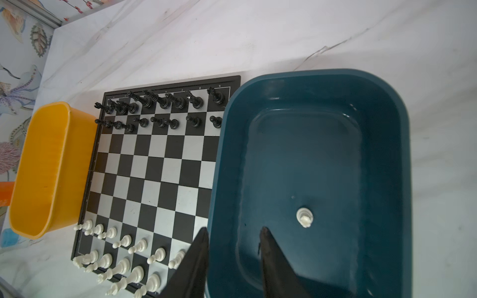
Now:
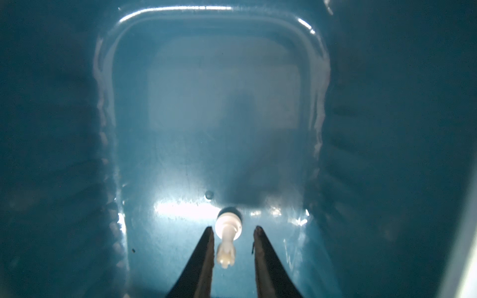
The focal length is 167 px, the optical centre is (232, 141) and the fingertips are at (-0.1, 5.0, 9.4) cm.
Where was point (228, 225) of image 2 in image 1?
[304, 212]
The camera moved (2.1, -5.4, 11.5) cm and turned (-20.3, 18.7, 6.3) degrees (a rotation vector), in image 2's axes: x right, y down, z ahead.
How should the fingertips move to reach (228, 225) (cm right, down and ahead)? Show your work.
In image 1: (304, 212)
Lens distortion: small
Corrected for the turn = (304, 212) rotated by (20.3, -18.7, -6.3) degrees = (246, 142)
Parallax in y = 142 - 225 = -83 px
Pixels from centre = 142 - 141 = 1 px
Depth = (focal length × move down - pixels from centre × move ahead) / parallax = (167 × (-5.4) - 1 × 11.5) / (-83) = (-901.8 - 11.5) / (-83) = -913.3 / (-83) = 11.0 cm
Right of the camera ≈ -0.3 cm
Down from the camera ≈ 5.3 cm
Offset = (right, down, depth) - fingertips = (-0.3, 5.3, 11.0) - (-0.1, 5.0, 9.4) = (-0.2, 0.3, 1.6) cm
Would the fingertips close on that exact spot? maybe
